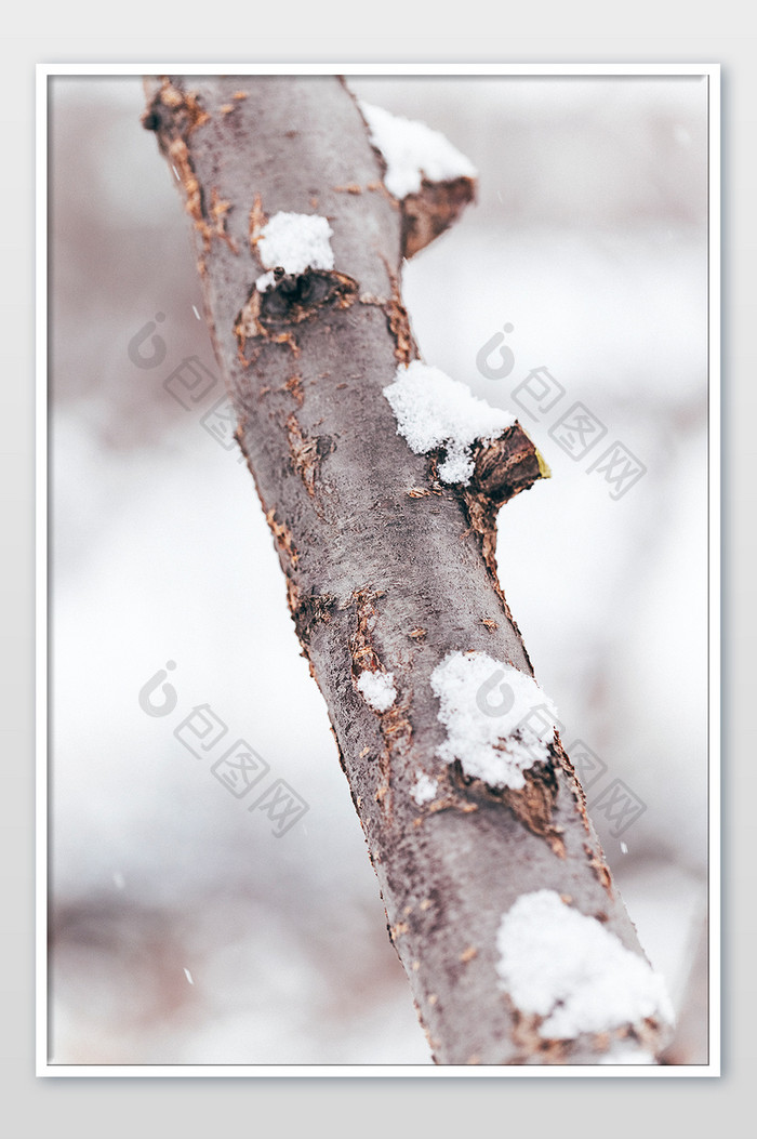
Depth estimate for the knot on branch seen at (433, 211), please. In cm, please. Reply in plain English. In camera coordinates, the knot on branch seen at (433, 211) has a depth of 21.5 centimeters.
